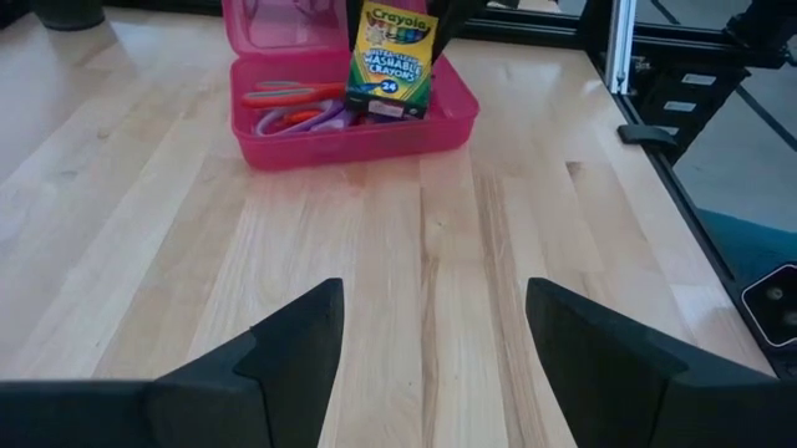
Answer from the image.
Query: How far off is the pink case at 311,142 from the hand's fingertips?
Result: I'd put it at 25.1 centimetres.
